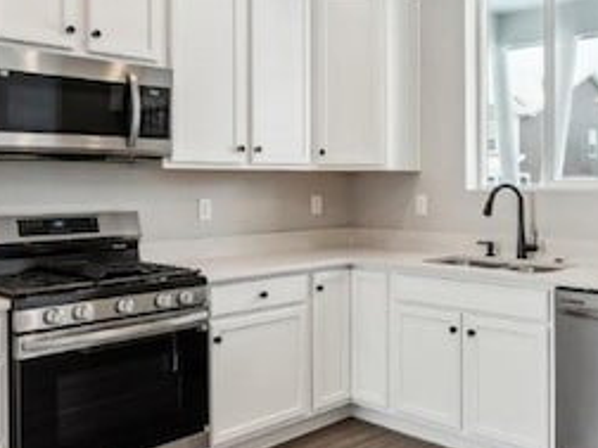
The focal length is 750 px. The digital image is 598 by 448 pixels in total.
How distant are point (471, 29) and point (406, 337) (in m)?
1.80

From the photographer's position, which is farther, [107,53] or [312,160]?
[312,160]

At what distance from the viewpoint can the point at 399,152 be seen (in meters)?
4.38

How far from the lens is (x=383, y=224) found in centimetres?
473

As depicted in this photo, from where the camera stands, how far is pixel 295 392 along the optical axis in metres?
3.73

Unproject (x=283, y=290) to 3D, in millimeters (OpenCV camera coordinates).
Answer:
(-63, 331, 3707)

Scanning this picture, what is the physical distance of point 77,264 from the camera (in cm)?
345

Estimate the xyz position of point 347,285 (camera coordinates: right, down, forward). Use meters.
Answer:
(0.27, 0.33, 4.00)

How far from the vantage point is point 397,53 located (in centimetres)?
438

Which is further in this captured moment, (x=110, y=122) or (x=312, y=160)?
(x=312, y=160)

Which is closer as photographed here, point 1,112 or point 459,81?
point 1,112

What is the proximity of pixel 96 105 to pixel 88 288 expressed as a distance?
831 millimetres

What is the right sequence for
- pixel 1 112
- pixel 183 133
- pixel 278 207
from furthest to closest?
pixel 278 207, pixel 183 133, pixel 1 112

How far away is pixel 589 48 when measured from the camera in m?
3.84

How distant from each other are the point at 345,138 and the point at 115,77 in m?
1.39

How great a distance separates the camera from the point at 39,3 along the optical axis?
126 inches

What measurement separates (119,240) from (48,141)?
66 cm

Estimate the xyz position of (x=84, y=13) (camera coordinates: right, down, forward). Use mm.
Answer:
(-857, -852, 3334)

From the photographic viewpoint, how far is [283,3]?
4126 millimetres

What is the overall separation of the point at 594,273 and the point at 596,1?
1.51m

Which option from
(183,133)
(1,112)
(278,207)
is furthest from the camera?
(278,207)

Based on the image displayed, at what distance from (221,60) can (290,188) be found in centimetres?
100

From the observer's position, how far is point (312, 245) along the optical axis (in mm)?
4658
